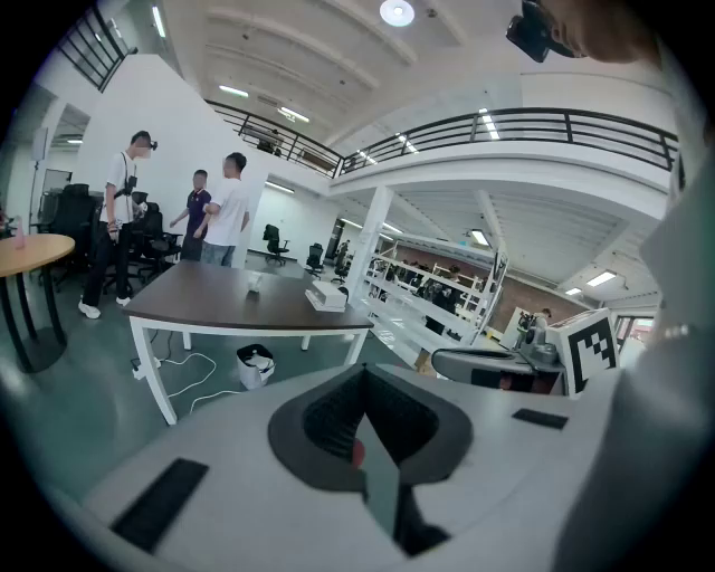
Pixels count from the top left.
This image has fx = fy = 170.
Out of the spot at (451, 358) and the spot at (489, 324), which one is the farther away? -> The spot at (489, 324)
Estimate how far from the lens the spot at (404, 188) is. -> 8.5 ft
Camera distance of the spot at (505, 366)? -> 0.4 ft
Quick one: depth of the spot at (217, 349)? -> 3.8 ft
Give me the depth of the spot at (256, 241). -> 16.4 ft
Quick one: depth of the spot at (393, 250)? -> 10.6 ft
